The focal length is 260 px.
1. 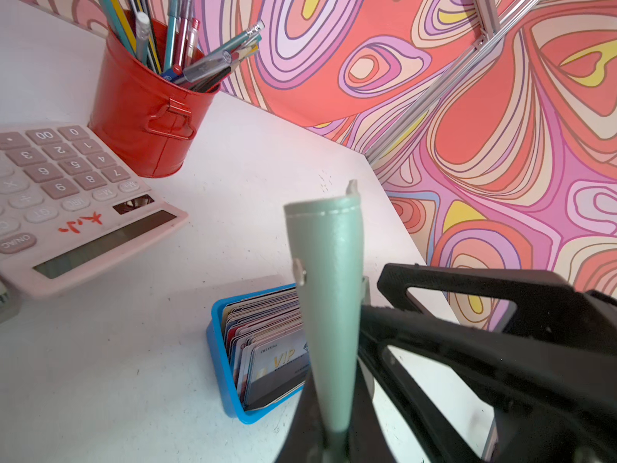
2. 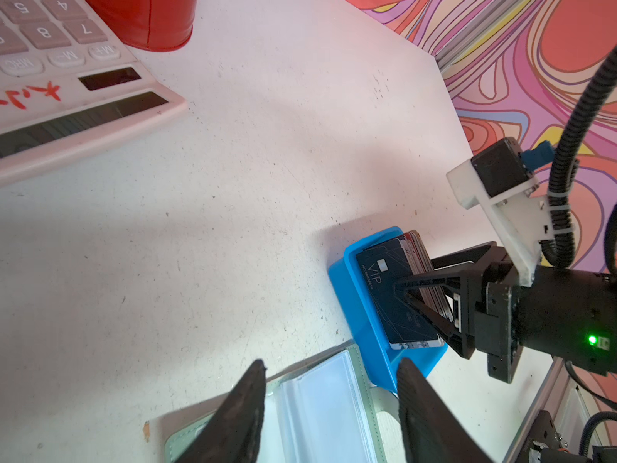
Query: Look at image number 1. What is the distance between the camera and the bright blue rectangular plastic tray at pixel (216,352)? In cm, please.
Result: I'd say 22.6 centimeters.
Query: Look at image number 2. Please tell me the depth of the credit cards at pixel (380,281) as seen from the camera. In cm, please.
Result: Depth: 24.2 centimeters.
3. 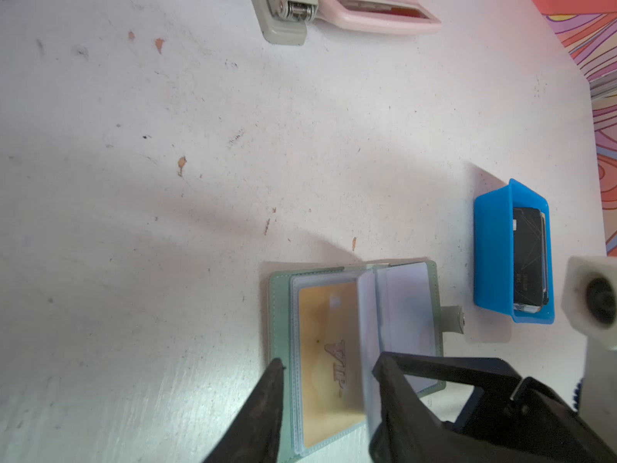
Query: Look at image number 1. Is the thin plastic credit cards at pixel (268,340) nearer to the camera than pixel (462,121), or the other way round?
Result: The thin plastic credit cards at pixel (268,340) is in front.
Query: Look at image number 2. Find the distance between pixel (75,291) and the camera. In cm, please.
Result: About 16.2 centimeters from the camera.
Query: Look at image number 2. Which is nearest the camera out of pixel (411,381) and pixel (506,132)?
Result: The closer one is pixel (411,381).
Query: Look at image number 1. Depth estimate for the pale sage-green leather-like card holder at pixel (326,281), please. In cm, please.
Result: It's 5.9 centimeters away.
